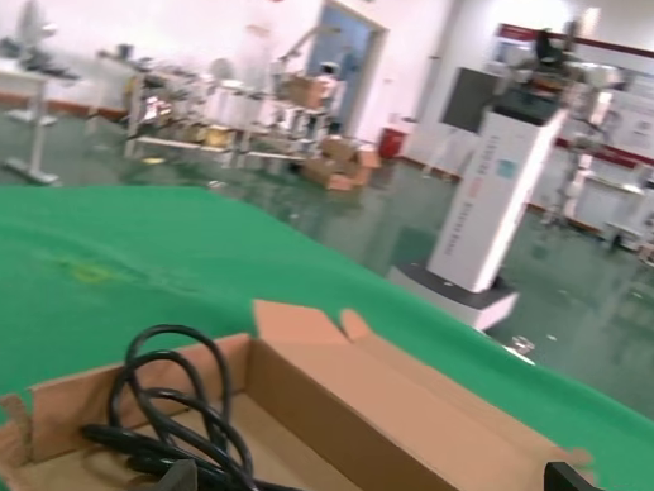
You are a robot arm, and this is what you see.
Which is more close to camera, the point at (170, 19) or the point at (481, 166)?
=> The point at (481, 166).
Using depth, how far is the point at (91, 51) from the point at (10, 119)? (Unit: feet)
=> 3.0 ft.
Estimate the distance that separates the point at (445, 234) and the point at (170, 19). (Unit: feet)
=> 12.0 ft.
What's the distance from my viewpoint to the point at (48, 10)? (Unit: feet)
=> 13.3 ft.
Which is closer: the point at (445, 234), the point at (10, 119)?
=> The point at (445, 234).
